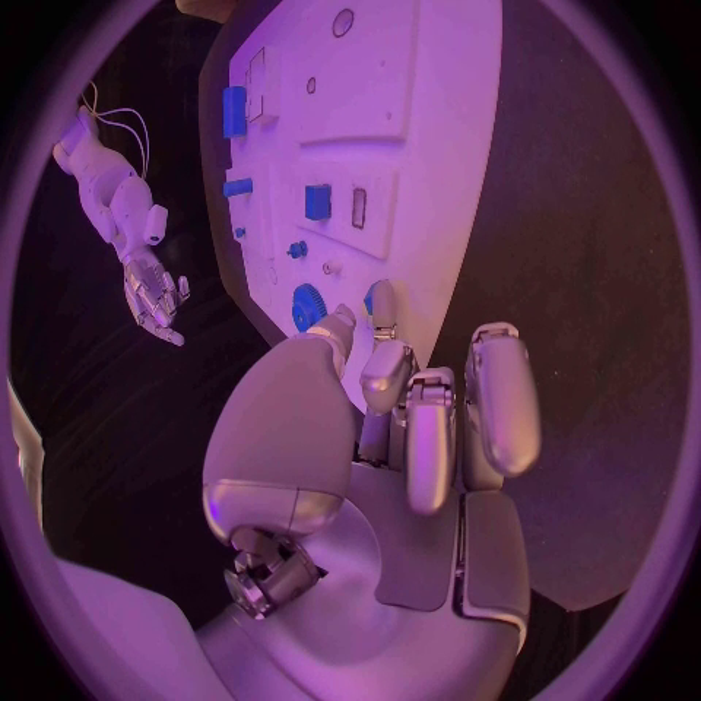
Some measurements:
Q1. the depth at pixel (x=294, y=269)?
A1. 233 millimetres

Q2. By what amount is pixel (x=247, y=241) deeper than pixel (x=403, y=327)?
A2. 113 millimetres

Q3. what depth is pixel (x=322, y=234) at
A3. 177 millimetres

